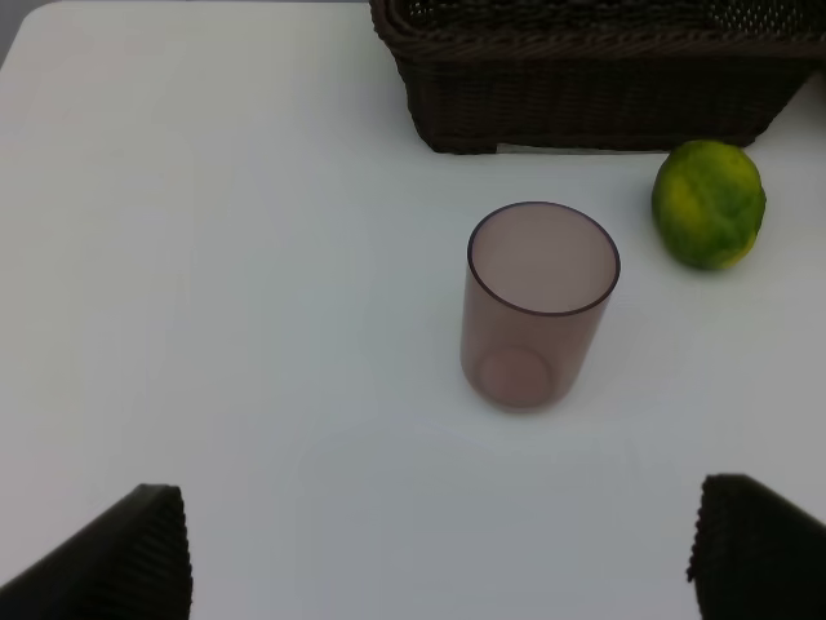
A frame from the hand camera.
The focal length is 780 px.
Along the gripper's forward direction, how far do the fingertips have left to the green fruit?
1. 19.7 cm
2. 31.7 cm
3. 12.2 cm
2

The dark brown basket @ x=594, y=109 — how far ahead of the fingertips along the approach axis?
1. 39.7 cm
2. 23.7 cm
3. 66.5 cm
1

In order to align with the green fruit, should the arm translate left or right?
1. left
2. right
2

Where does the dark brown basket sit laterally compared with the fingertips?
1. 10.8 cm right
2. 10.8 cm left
1

